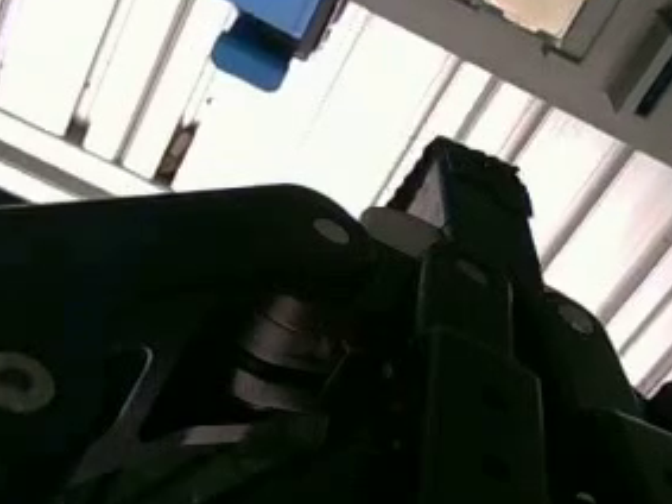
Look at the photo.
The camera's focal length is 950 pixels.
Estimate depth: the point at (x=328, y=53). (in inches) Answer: 14.6
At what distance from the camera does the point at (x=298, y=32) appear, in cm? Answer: 20.1
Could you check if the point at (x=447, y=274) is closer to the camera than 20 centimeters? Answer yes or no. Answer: yes
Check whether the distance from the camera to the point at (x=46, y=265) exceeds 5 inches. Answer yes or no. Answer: no
